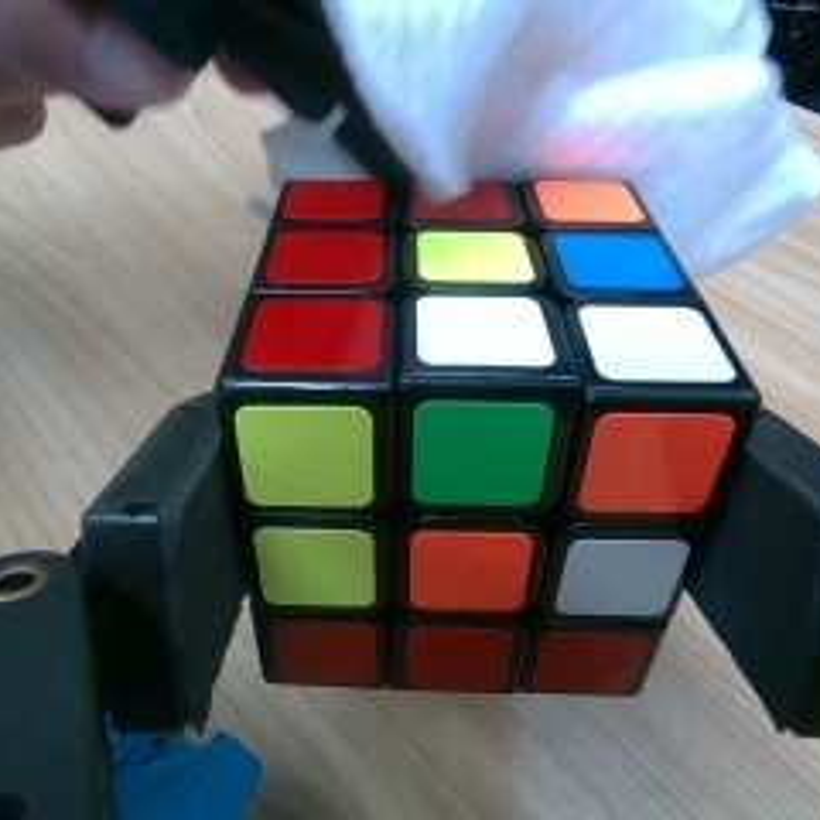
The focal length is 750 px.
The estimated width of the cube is 52 mm.
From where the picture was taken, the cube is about 75 mm away.
